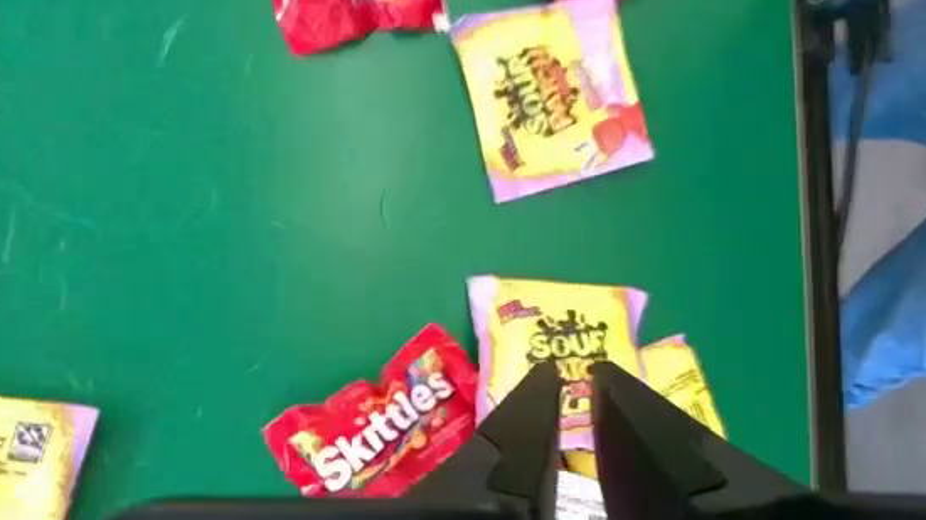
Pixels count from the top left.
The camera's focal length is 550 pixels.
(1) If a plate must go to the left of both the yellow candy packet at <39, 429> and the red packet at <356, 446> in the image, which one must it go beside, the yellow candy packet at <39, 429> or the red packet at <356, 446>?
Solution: The yellow candy packet.
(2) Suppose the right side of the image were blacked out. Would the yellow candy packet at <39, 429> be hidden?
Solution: No.
